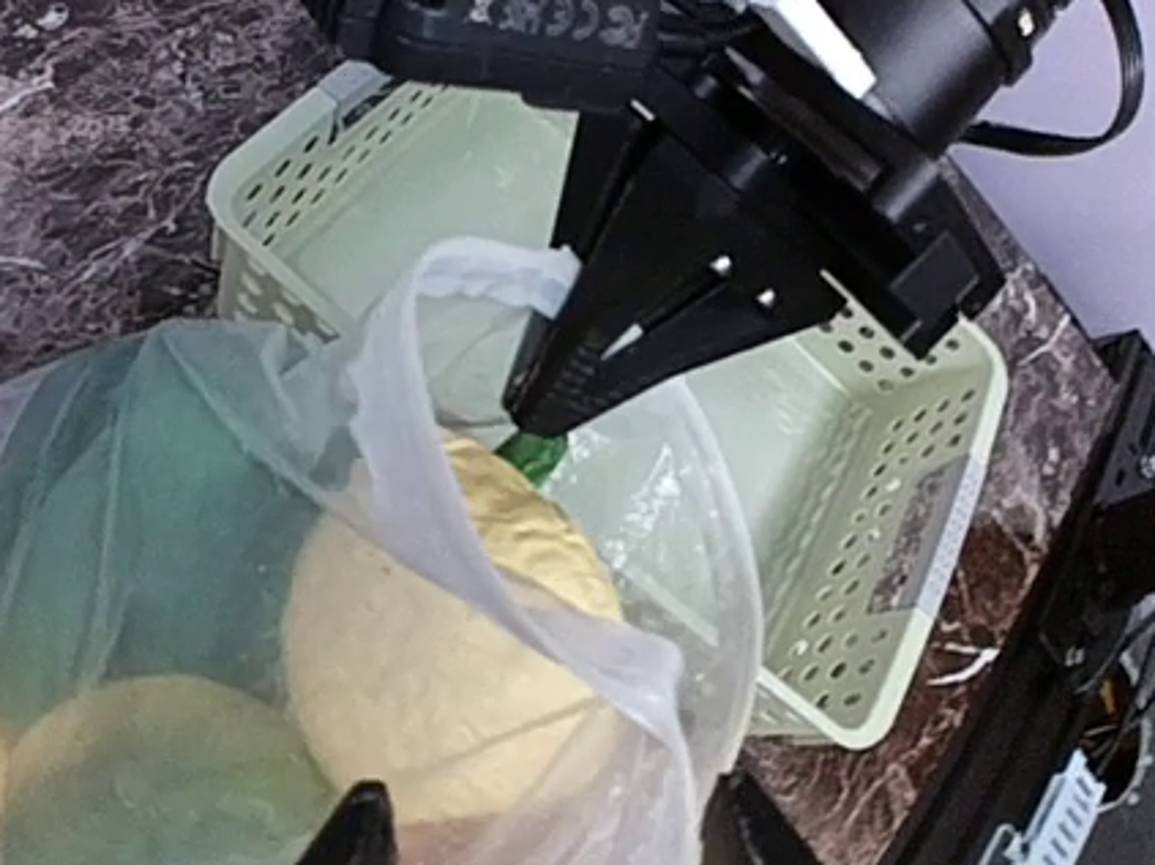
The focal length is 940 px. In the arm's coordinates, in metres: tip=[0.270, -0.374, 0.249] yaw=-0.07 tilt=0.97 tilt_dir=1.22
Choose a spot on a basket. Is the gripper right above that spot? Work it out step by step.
Basket: at (856, 440)
Where the gripper would land: (287, 790)
Error right in the image: about 0.257 m
Error up in the image: about 0.160 m
Image right, in the arm's axes = (cos(yaw), sin(yaw)) = (cos(-0.07), sin(-0.07)) = (0.998, -0.070)
Image up, in the arm's axes = (-sin(yaw), cos(yaw)) = (0.070, 0.998)
Move = error right * image right + error up * image up = 0.257 * (0.998, -0.070) + 0.160 * (0.070, 0.998) = (0.268, 0.142) m
New position = tip + move = (0.270, -0.374) + (0.268, 0.142) = (0.538, -0.232) m
Distance to move = sqrt(0.268^2 + 0.142^2) = 0.303 m
Lined up (within 0.02 m)? 0.303 >= 0.02, so no
